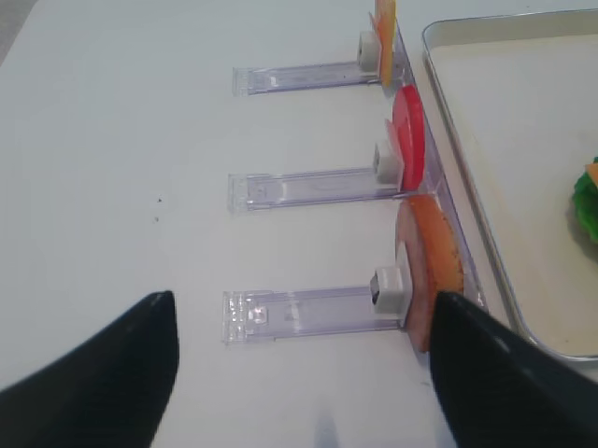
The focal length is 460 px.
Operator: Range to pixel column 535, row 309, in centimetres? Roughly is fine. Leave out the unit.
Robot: 29
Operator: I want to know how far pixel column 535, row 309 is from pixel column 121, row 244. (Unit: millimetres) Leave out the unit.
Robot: 298
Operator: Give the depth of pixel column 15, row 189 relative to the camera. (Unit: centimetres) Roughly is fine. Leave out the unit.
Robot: 40
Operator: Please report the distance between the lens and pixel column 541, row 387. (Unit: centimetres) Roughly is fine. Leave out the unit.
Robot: 7
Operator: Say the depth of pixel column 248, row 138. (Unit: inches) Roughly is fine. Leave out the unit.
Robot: 16
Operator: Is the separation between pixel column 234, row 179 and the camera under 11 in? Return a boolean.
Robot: False
